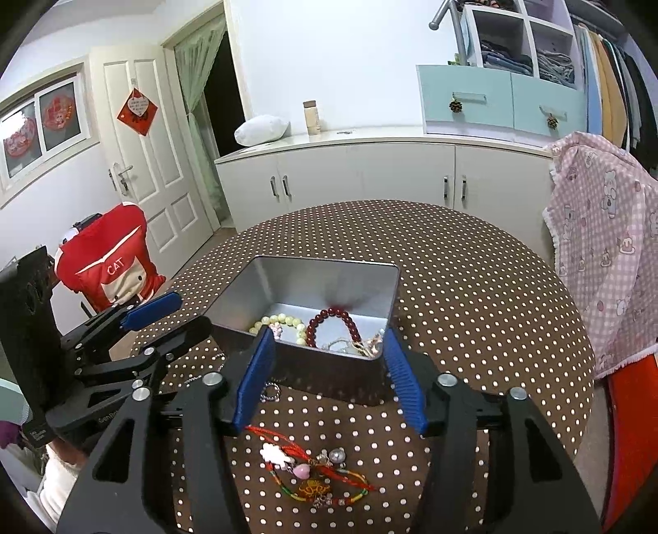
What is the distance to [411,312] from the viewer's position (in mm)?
241

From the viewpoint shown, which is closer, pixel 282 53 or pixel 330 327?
pixel 330 327

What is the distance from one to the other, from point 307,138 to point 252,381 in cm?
125.6

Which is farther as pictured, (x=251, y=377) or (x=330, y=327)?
(x=330, y=327)

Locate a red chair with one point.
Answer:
[107,263]

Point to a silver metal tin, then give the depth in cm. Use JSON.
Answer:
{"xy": [329, 284], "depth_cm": 23.4}

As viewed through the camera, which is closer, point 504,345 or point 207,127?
point 504,345

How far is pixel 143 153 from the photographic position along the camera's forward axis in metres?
1.36

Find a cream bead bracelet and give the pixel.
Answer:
[284, 321]

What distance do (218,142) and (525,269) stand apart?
8.360 feet

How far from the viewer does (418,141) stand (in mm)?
782

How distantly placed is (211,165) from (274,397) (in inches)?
97.65

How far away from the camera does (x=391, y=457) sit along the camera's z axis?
0.443 feet

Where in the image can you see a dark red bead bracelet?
(329,321)

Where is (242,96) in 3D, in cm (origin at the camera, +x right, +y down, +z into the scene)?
(-56.8, -114.2, 133.9)

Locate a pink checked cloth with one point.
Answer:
[605,247]

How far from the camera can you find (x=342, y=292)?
9.28 inches

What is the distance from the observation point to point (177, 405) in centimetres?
6.2

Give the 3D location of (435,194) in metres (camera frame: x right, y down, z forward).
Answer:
(0.402, -0.276, 0.871)

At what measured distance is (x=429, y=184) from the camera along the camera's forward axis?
33.78 inches

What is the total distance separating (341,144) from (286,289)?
2.686 ft

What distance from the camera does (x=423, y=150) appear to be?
0.79 meters
